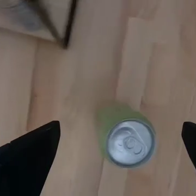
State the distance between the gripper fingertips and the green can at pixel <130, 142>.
7.6 centimetres
